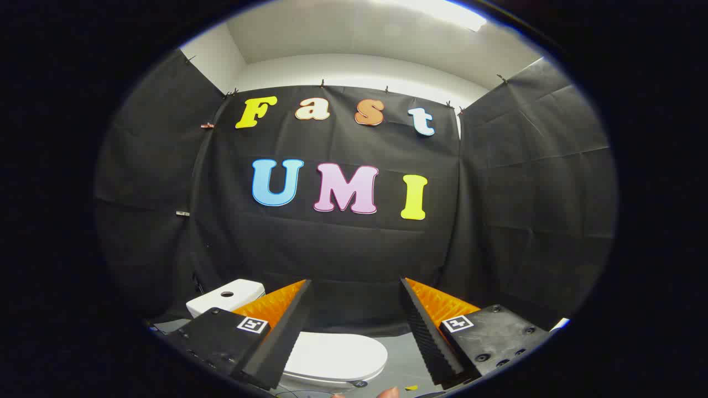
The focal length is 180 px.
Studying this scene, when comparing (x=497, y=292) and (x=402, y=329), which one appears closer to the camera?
(x=497, y=292)

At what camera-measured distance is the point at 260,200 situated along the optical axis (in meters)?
0.971

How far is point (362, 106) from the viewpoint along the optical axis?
1.126 meters

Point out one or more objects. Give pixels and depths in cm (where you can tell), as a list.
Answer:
- toilet lid (337,354)
- white toilet tank (227,296): 43.2 cm
- bright ceiling light (442,11)
- black cloth wall (343,248): 97.6 cm
- grey floor (406,362)

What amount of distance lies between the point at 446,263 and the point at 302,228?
36.38 inches

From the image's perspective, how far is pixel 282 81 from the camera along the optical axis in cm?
113.5

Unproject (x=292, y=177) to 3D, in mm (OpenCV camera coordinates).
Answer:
(-393, -198, 1009)

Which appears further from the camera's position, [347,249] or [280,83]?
[280,83]

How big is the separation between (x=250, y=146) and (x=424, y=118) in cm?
127.5

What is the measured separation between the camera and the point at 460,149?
1136 mm

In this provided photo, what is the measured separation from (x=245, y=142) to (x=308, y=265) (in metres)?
1.035

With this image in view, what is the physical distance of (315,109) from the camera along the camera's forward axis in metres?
1.097

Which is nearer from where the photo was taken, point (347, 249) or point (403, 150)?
point (347, 249)

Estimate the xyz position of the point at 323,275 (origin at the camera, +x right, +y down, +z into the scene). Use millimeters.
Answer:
(-205, 452, 951)

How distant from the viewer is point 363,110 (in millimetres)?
1121

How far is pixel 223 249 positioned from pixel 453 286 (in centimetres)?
149.9

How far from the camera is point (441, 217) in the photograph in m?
1.052

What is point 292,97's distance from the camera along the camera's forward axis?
1103mm
